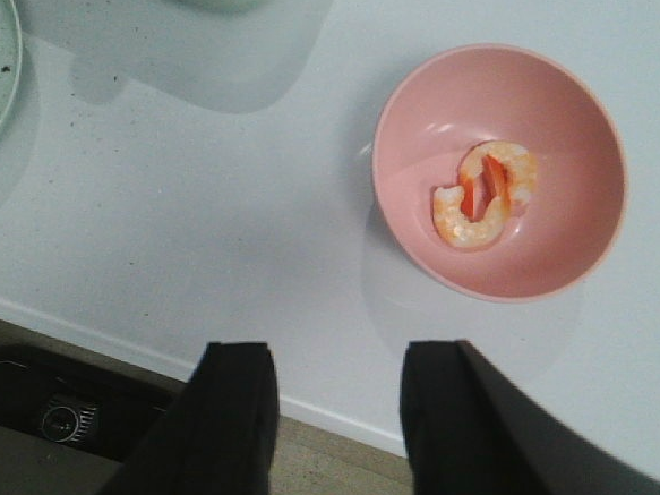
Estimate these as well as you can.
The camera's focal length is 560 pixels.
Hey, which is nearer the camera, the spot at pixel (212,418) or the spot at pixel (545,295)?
The spot at pixel (212,418).

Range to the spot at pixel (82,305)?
About 29.7 centimeters.

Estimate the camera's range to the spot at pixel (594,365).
About 33.3 centimeters.

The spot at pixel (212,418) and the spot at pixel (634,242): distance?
About 33.4 centimeters.

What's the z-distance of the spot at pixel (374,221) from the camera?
About 32.7 centimeters.

